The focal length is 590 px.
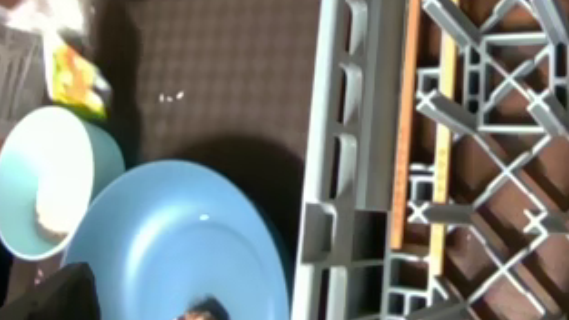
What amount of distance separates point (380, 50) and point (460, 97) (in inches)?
2.22

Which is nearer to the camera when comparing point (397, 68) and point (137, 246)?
point (397, 68)

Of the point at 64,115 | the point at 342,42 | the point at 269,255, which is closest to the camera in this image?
the point at 342,42

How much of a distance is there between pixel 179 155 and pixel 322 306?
8.14 inches

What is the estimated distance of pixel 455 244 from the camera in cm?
35.2

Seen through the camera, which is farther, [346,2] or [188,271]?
[188,271]

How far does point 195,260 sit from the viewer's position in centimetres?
45.3

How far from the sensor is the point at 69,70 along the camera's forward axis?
1.609 feet

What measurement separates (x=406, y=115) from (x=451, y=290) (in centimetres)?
10.6

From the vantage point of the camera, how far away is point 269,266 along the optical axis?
1.360 ft

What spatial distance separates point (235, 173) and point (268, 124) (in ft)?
0.145

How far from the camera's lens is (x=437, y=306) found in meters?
0.315

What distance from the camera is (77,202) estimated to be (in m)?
0.512

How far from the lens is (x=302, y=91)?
422 millimetres

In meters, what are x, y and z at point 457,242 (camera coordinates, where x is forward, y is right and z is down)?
(0.351, 0.104, 0.049)

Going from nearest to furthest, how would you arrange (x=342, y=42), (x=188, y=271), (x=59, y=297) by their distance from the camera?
1. (x=59, y=297)
2. (x=342, y=42)
3. (x=188, y=271)

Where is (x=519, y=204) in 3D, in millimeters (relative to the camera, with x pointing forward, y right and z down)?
(332, 135, 26)

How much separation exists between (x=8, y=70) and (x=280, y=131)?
27.4 cm

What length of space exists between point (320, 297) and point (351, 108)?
10.2 centimetres

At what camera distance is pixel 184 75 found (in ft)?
1.592

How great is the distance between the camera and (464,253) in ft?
1.143

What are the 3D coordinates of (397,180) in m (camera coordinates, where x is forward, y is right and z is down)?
(0.358, 0.069, 0.012)

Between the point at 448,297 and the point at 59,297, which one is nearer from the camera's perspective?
the point at 59,297
